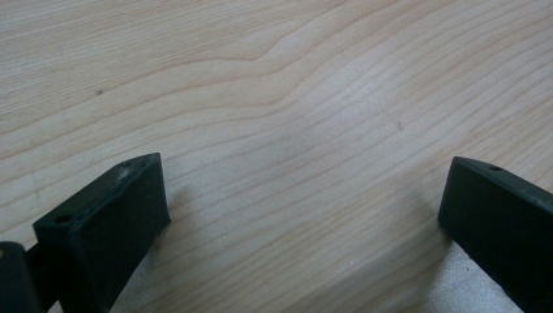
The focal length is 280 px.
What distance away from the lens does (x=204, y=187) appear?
0.117 metres

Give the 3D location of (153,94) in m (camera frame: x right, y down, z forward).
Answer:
(-0.058, -0.029, 0.133)

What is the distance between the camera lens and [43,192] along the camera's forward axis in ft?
0.374

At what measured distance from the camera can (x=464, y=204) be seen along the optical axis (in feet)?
0.274

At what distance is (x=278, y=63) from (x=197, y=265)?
0.327 ft

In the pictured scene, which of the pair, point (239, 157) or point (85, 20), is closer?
point (239, 157)

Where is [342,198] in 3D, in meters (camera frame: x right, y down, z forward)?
(0.027, 0.017, 0.116)

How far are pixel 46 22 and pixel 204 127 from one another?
0.108 metres

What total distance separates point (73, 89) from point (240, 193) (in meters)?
0.095

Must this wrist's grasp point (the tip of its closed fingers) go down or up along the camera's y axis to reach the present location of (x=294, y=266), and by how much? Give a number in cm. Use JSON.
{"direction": "down", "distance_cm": 3.4}

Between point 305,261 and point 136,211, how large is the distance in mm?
63

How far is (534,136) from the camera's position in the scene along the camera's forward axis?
0.425 feet

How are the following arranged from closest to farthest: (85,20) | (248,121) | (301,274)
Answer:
1. (301,274)
2. (248,121)
3. (85,20)

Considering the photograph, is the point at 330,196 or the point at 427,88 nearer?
the point at 330,196

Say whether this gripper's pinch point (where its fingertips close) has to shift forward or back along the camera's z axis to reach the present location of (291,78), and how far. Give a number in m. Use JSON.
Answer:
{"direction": "forward", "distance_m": 0.025}

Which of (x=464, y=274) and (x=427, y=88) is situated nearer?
(x=464, y=274)

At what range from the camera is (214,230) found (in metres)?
0.110

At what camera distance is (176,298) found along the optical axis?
0.101 meters

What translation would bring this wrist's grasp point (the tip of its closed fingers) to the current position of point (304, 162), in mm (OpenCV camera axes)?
(2, -5, 8)

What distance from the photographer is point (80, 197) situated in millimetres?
63

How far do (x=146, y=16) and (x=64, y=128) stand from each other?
7.4 centimetres

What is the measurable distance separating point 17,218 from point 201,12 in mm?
127

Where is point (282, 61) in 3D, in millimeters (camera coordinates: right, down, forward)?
(3, -48, 142)

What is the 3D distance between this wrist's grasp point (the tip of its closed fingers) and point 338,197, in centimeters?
1.8

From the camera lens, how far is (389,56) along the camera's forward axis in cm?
14.4

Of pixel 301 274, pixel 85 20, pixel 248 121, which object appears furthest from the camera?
pixel 85 20

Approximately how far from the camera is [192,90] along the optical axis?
13.5 cm
